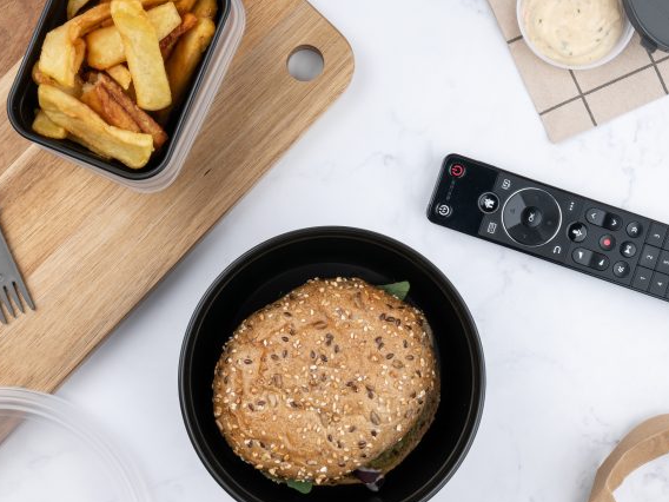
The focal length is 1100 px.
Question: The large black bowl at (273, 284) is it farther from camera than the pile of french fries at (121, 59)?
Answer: yep

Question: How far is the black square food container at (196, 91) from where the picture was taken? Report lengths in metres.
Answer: 0.537 m

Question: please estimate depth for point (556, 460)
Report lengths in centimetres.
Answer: 62.1 cm

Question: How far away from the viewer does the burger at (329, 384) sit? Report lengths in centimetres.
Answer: 55.1 cm

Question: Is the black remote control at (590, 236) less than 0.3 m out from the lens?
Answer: nope

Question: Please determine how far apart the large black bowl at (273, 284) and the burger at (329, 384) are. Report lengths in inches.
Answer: 3.2 in

